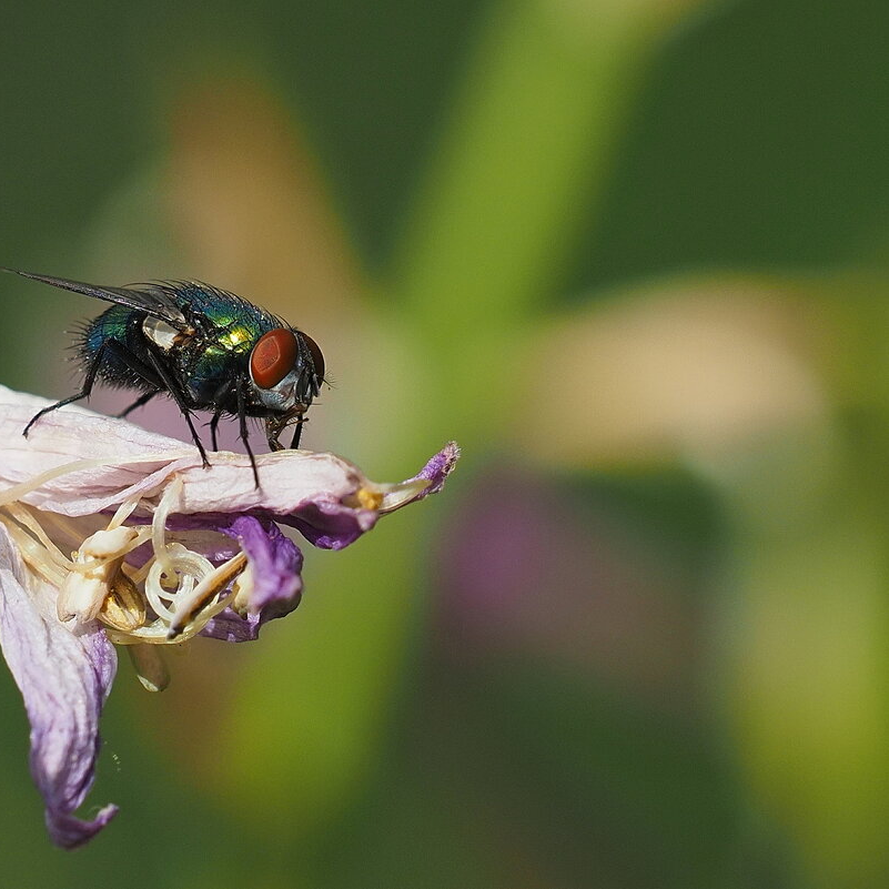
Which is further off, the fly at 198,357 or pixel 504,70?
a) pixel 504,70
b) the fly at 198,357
a

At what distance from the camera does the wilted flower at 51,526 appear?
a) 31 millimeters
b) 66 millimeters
b

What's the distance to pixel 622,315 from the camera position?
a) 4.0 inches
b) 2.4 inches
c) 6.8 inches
a

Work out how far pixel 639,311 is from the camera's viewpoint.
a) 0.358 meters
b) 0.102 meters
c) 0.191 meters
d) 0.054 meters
b

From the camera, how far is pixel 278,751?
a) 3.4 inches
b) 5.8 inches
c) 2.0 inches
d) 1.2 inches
a

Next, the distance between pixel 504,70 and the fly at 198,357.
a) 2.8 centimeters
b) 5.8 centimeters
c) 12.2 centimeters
a

